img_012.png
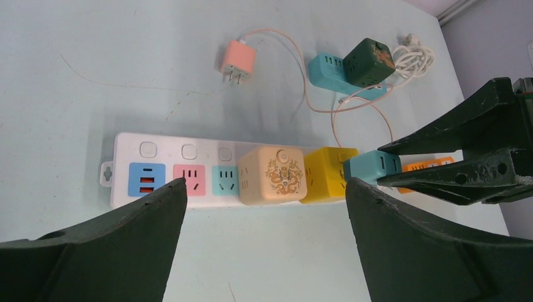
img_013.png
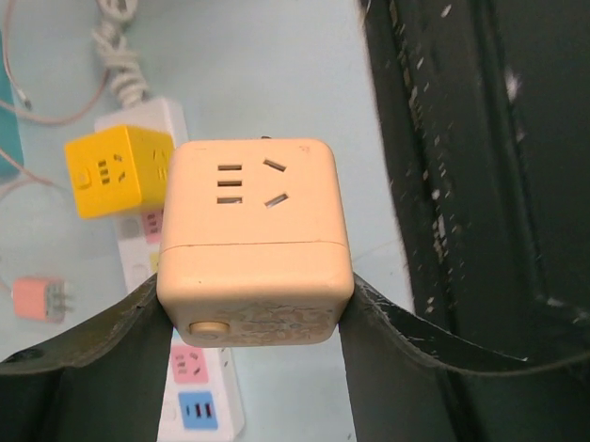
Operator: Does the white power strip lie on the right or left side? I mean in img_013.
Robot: left
